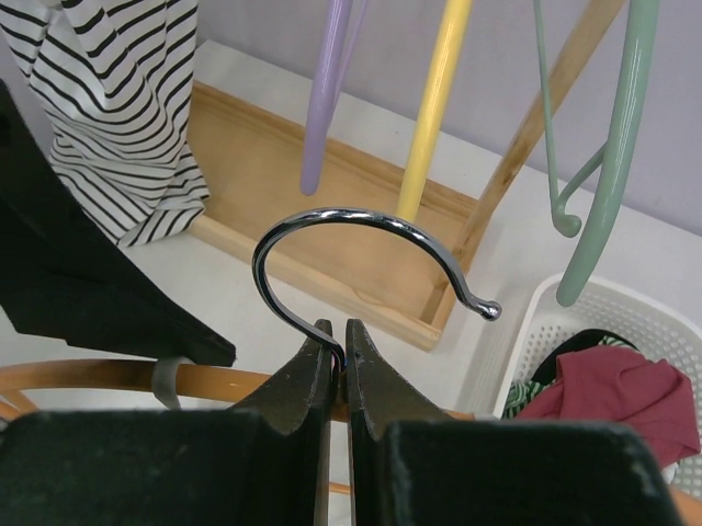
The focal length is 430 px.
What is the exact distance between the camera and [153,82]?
48.7 cm

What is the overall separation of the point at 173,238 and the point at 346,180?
0.283m

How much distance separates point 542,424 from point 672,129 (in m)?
0.751

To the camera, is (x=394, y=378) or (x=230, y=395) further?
(x=230, y=395)

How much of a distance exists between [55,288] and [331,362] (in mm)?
88

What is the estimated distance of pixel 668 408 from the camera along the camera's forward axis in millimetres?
459

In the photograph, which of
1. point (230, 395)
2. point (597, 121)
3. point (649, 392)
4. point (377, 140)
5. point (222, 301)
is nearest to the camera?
point (230, 395)

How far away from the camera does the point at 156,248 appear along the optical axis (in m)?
0.632

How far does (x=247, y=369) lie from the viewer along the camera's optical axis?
1.830 ft

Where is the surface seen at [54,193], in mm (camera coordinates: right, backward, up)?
(-80, -115, 20)

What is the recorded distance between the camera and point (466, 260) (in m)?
0.579

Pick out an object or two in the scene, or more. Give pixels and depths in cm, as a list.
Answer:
- dark red garment (614, 400): 47.3 cm

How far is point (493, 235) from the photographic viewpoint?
2.239 ft

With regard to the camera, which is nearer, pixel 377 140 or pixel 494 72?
pixel 494 72

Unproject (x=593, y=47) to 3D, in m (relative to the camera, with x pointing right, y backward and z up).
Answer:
(0.160, -0.279, 0.144)

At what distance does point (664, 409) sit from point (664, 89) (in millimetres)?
415

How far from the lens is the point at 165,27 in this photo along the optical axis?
475 millimetres

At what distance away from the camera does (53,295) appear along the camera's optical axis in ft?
0.425
